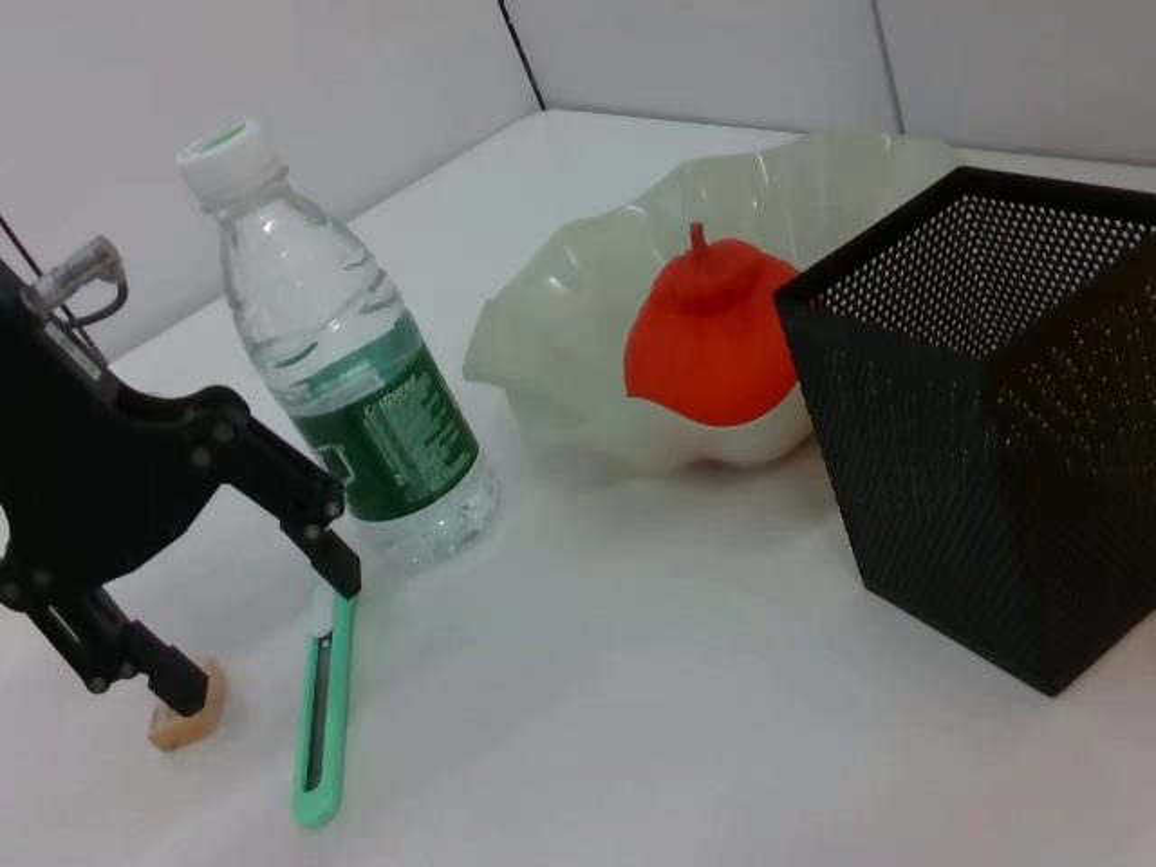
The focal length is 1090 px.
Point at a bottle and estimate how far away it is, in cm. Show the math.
Pixel: (327, 329)
Opposite edges: (205, 138), (465, 546)
Size in the image = √((465 - 205)² + (546 - 138)²) = 484 px
Actual size ≈ 17.9 cm
Depth = focal length · actual size / size in the image = 1090 · 17.9 / 484 = 40.3 cm
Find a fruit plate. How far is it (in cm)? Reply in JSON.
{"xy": [548, 342], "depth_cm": 49.3}
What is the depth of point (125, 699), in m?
0.447
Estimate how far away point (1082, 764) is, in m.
0.272
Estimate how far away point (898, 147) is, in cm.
47.2
